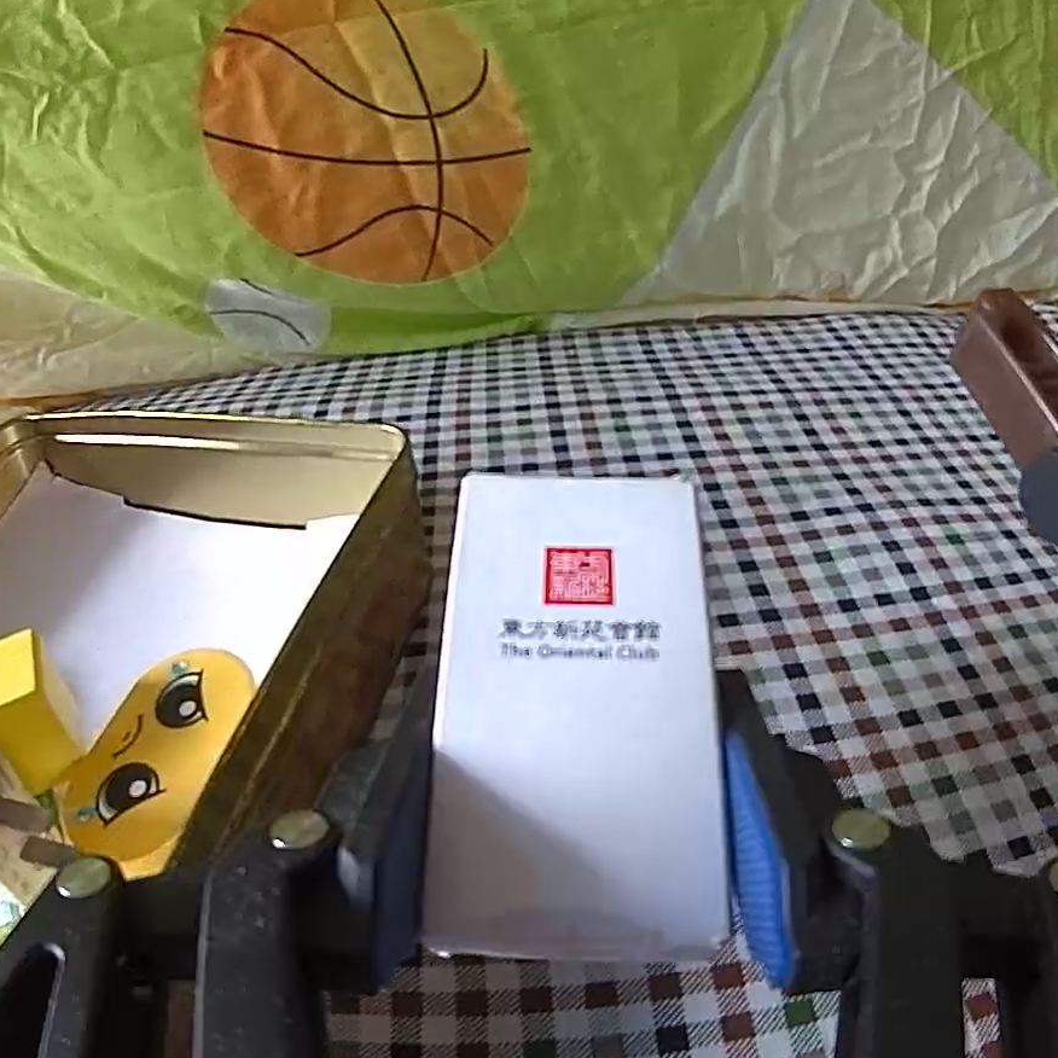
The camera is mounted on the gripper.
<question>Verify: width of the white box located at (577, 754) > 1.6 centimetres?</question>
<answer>yes</answer>
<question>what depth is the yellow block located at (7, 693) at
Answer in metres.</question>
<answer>approx. 0.120 metres</answer>
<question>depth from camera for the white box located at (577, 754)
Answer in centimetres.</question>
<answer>approx. 9.6 centimetres</answer>
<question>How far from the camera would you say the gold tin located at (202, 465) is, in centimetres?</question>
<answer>approx. 24.8 centimetres</answer>
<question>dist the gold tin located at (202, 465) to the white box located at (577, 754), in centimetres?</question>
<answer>approx. 21.2 centimetres</answer>
